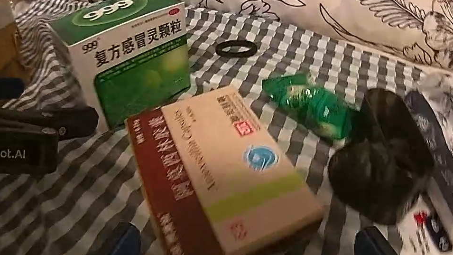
A tight bounding box around the black roll must grow to also include the green foil packet near (311, 102). Which side edge has to be pushed outward, the left or right one?
=> left
Would a line sliding down from the top of the photo reach the black roll before the green foil packet near (311, 102)?
=> no
In a NumPy image array indexed as img[row, col] with row 0 at the top, is the row index of the black roll larger than that of the green foil packet near (311, 102)?
=> yes
A bar sliding in from the right side of the image would reach which one last, the black roll or the green foil packet near (311, 102)?
=> the green foil packet
